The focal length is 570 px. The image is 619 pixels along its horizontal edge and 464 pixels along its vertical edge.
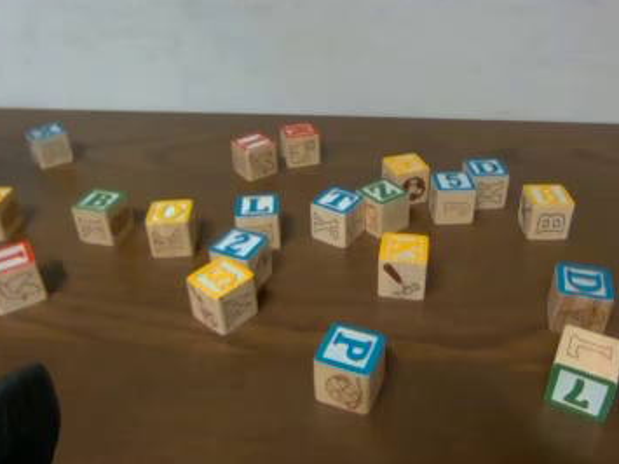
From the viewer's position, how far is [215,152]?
0.551 metres

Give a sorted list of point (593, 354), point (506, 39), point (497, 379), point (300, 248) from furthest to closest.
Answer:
point (506, 39)
point (300, 248)
point (497, 379)
point (593, 354)

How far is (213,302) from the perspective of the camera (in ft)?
1.087

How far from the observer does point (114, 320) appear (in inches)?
14.14

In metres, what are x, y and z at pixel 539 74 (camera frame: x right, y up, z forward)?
(0.237, 0.163, 0.564)

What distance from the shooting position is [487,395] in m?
0.299

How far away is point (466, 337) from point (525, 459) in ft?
0.269

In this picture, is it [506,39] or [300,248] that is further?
[506,39]

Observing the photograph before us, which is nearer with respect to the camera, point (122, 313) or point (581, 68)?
point (122, 313)

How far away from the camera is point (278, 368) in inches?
12.60

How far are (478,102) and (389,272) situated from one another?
31.4cm

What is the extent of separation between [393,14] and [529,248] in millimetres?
282

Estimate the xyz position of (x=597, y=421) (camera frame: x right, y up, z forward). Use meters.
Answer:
(0.146, -0.096, 0.282)

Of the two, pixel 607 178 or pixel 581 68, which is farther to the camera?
pixel 581 68

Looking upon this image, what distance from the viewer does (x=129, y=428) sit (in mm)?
293

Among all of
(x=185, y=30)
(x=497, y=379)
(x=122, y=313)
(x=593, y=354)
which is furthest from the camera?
(x=185, y=30)

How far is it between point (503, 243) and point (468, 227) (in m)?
0.030

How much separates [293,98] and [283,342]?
1.142 feet

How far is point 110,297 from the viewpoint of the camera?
379mm

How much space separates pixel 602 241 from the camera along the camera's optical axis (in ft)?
1.341

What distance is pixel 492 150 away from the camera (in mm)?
536

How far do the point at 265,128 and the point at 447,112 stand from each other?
0.641 feet

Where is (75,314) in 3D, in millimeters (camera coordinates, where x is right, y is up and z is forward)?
(-147, -52, 366)
